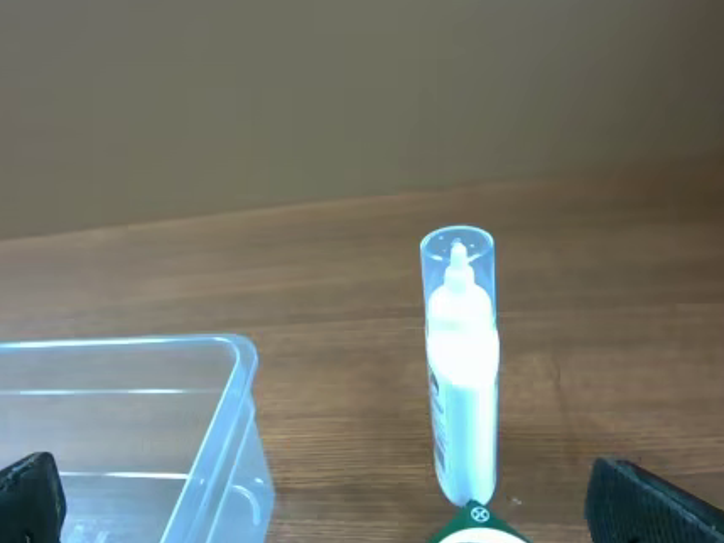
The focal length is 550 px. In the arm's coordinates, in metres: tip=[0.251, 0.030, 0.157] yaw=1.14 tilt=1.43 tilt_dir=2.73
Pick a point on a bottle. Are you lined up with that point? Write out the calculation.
Bottle: at (470, 466)
Going straight down, the gripper lands: below the image
Gap right in the image ≈ 0.040 m
Gap up in the image ≈ 0.105 m
Image right, in the arm's axes = (cos(yaw), sin(yaw)) = (cos(1.14), sin(1.14)) = (0.418, 0.909)
Image up, in the arm's axes = (-sin(yaw), cos(yaw)) = (-0.909, 0.418)
Move = gap right × image right + gap up × image up = 0.040 × (0.418, 0.909) + 0.105 × (-0.909, 0.418) = (-0.079, 0.080) m
Target = tip + move = (0.251, 0.030) + (-0.079, 0.080) = (0.172, 0.110) m
Length of the move = √((-0.079)² + 0.080²) = 0.112 m
Lined up (within 0.02 m)? 0.112 ≥ 0.02, so no
